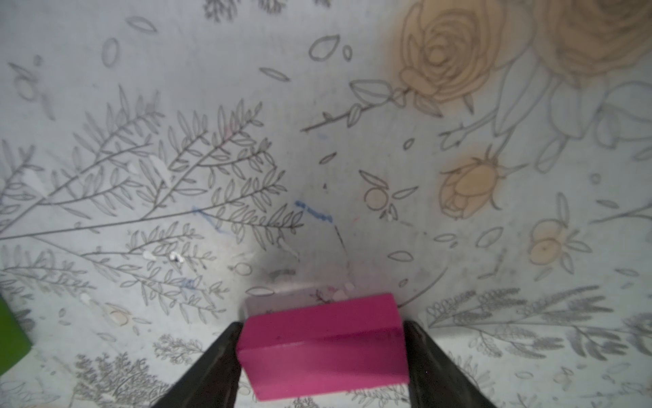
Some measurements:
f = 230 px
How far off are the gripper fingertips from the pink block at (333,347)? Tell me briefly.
Estimated at 13mm.

